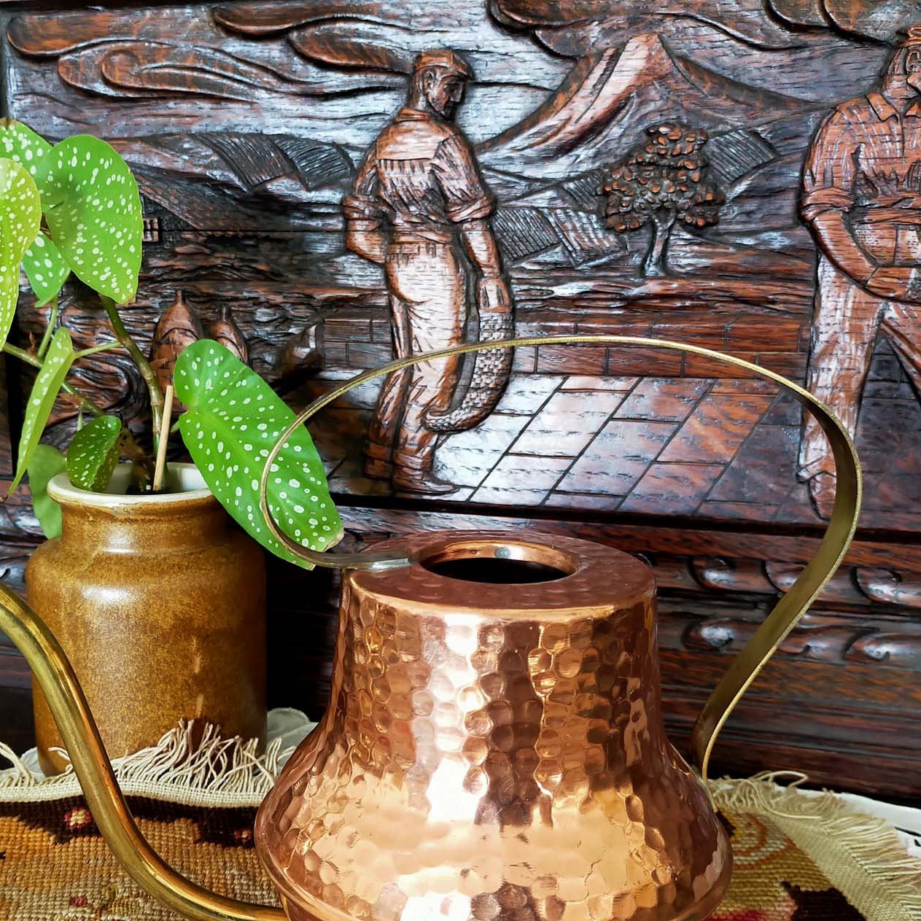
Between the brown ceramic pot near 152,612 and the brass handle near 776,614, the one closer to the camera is the brass handle.
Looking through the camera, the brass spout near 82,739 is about 0.396 m away.
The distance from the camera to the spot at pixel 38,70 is 0.592 m.
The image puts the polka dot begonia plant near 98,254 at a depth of 0.494 m.
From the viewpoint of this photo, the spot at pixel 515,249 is 0.553 m away.
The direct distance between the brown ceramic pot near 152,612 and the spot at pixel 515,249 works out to 0.215 m.
